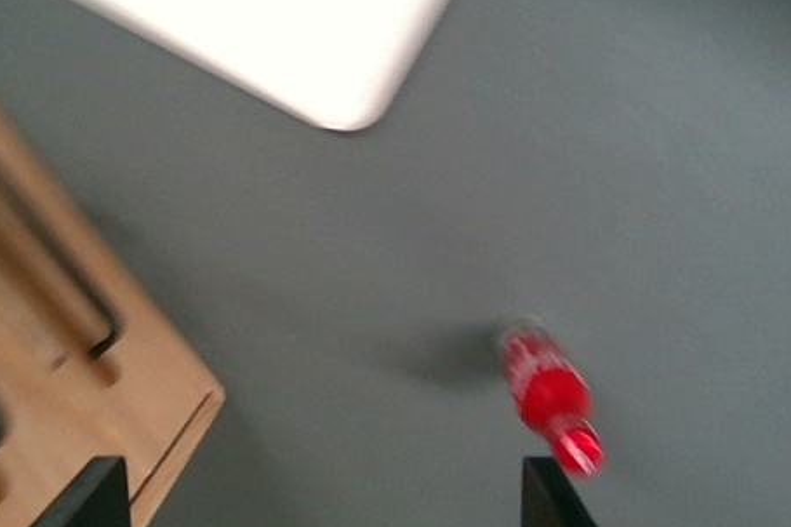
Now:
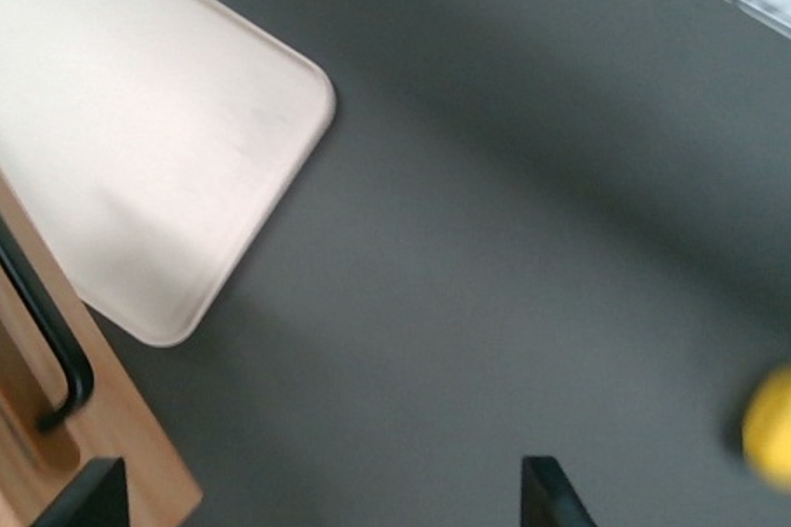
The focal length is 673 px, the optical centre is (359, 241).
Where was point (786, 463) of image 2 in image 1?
out of view
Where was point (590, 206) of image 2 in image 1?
out of view
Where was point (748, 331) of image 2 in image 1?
out of view
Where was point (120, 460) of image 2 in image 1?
on the gripper
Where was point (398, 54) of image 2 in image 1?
out of view
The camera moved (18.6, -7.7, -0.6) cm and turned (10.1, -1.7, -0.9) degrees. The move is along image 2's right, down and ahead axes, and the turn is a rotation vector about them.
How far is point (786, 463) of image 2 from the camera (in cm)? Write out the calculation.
Same point in image 1: out of view, so can't triangulate
Depth by eye ~ 48.5 cm
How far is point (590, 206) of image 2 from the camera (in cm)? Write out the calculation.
Same point in image 1: out of view, so can't triangulate
Depth by eye ~ 53.9 cm
